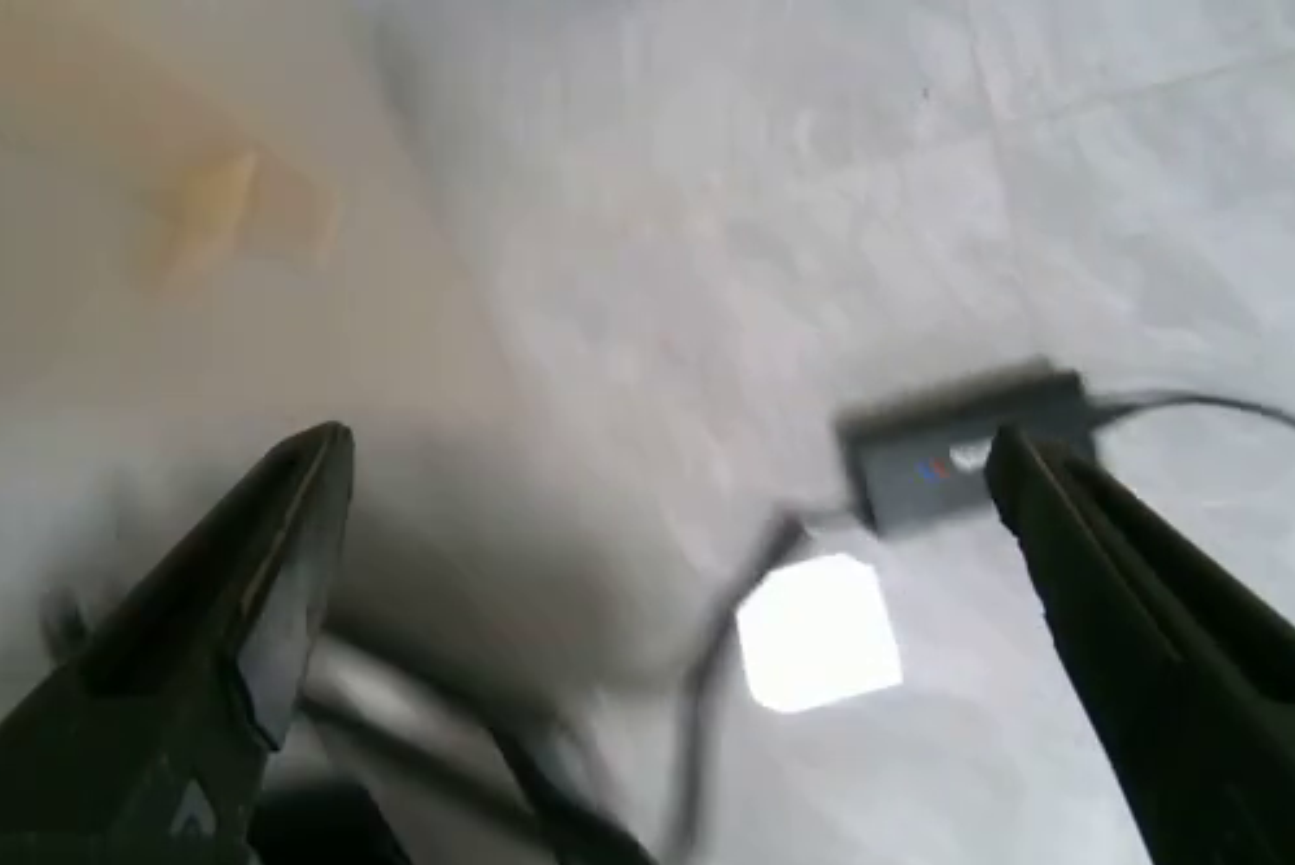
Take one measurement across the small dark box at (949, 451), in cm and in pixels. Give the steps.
True span: about 21.4 cm
Edges: (851, 480), (1090, 411)
Span in pixels = sqrt((1090 - 851)^2 + (480 - 411)^2) = 249 px
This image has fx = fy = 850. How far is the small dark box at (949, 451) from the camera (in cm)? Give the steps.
Distance = focal length * true span / span in pixels = 850 * 21.4 / 249 = 73.1 cm
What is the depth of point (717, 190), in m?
0.744
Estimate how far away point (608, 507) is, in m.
0.766
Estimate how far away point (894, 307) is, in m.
0.740
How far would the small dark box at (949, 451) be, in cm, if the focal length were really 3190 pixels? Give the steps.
Distance = focal length * true span / span in pixels = 3190 * 21.4 / 249 = 274.2 cm
